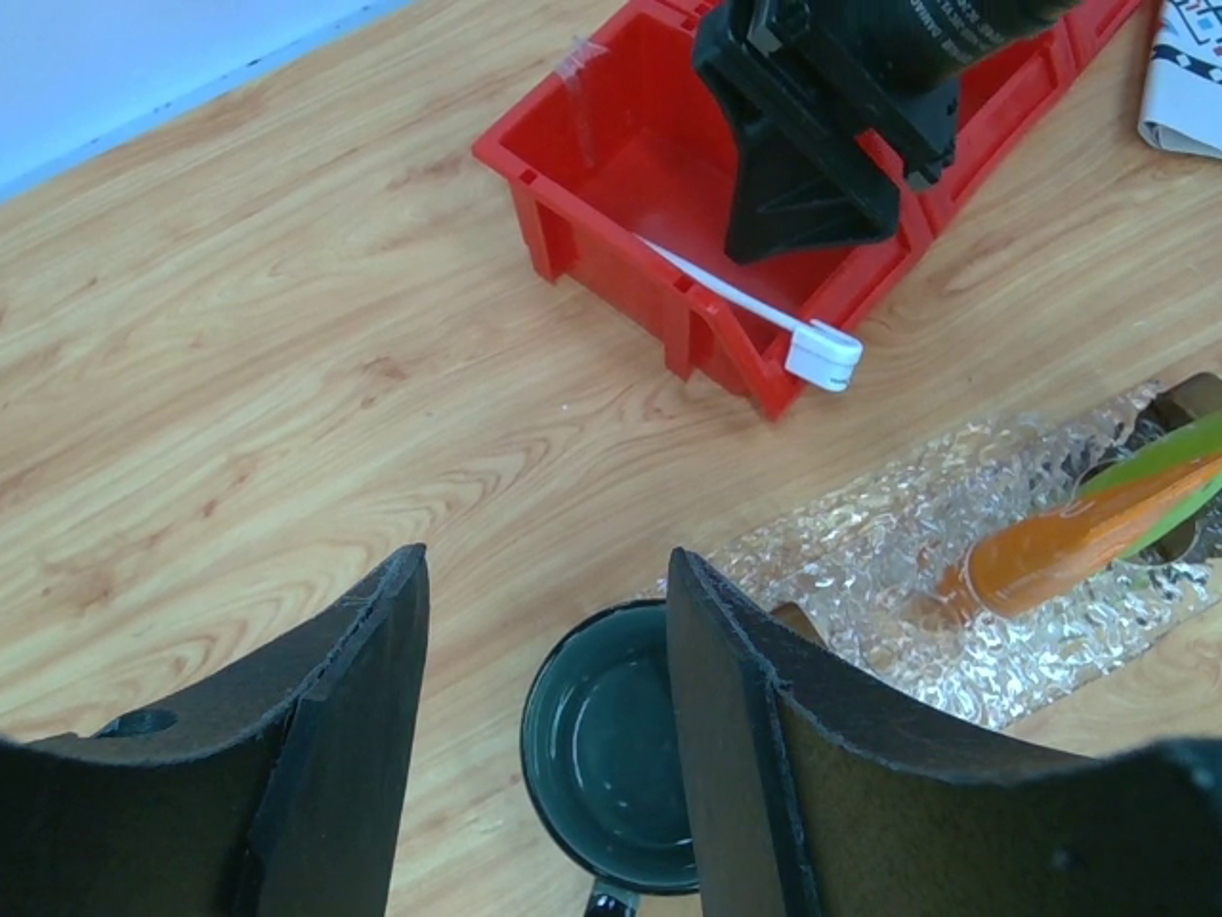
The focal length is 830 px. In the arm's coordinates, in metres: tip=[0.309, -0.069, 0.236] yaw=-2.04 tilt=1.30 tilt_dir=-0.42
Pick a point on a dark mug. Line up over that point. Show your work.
Dark mug: pixel (602, 778)
Where the gripper would land: (634, 710)
Error right in the picture ≈ -0.014 m
Error up in the picture ≈ -0.027 m
Picture right, in the arm's axes = (cos(yaw), sin(yaw)) = (cos(-2.04), sin(-2.04)) = (-0.452, -0.892)
Picture up, in the arm's axes = (-sin(yaw), cos(yaw)) = (0.892, -0.452)
Move = error right × picture right + error up × picture up = -0.014 × (-0.452, -0.892) + (-0.027) × (0.892, -0.452) = (-0.018, 0.025) m
New position = tip + move = (0.309, -0.069) + (-0.018, 0.025) = (0.291, -0.044) m
Length of the move = √((-0.018)² + 0.025²) = 0.031 m
Already lined up (within 0.02 m)? 0.031 ≥ 0.02, so no
